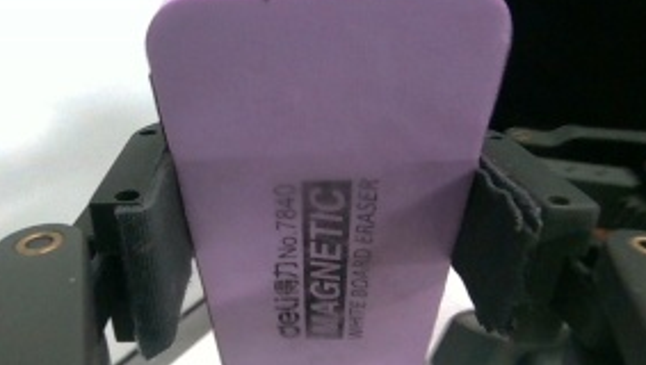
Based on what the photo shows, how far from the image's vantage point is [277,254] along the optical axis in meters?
0.106

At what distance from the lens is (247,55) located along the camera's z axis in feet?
0.277

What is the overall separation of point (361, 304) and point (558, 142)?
0.385 feet

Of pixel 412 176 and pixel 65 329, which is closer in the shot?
pixel 65 329

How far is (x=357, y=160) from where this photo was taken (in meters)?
0.096

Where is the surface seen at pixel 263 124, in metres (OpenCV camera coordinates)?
(-0.011, -0.011, 0.092)

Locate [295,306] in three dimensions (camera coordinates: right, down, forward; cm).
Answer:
(-0.6, 2.9, 11.3)

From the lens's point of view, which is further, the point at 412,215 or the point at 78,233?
the point at 412,215

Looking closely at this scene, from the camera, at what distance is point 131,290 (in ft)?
0.258

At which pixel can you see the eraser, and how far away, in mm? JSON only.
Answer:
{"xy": [327, 160], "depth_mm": 96}

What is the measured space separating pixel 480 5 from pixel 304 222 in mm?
51

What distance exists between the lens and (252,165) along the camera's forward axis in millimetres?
97

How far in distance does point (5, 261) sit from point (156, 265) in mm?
22

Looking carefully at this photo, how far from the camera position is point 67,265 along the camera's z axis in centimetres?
7.1

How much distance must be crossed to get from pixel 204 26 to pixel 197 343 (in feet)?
0.597

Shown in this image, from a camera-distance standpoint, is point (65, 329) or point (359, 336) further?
point (359, 336)

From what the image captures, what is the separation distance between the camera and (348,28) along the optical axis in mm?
82

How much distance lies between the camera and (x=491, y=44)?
84 mm
